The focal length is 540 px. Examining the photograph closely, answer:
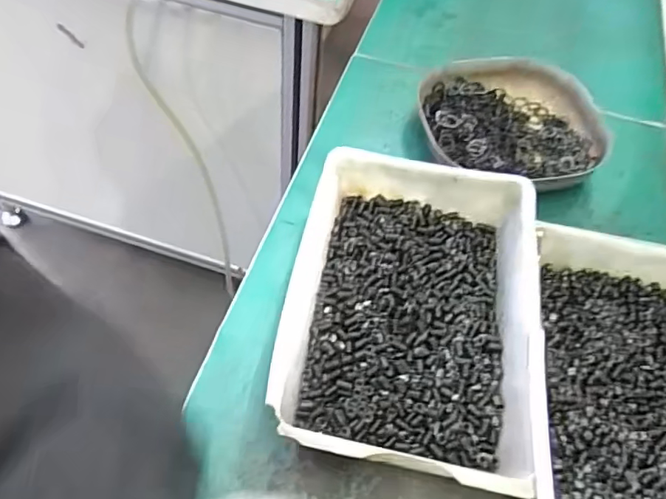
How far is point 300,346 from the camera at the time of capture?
12.13 inches

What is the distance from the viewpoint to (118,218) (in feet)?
3.379

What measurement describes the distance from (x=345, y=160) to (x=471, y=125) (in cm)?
13.9

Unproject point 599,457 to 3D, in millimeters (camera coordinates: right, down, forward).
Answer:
(143, 112, 289)

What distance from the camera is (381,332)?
0.322 metres

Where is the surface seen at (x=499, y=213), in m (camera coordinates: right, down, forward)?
(0.117, -0.025, 0.377)

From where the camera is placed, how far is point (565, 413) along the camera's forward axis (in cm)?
29.8

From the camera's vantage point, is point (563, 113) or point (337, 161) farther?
point (563, 113)

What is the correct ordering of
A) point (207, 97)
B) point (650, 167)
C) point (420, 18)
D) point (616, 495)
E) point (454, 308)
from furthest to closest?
1. point (207, 97)
2. point (420, 18)
3. point (650, 167)
4. point (454, 308)
5. point (616, 495)

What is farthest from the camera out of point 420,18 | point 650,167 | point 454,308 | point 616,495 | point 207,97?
point 207,97

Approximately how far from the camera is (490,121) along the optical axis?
454 millimetres

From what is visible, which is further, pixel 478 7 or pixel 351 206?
pixel 478 7

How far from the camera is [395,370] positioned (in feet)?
1.022

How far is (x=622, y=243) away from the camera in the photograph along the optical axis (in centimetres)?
34.0

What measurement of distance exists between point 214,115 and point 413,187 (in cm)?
48.0

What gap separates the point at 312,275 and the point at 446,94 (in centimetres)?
23.2

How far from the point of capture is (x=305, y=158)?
451 mm

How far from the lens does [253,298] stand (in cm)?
35.7

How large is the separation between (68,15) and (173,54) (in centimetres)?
14.4

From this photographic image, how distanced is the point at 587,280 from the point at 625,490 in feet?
0.418

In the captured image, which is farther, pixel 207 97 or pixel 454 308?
pixel 207 97

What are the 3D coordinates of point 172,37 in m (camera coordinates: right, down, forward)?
(-0.204, -0.270, 0.686)
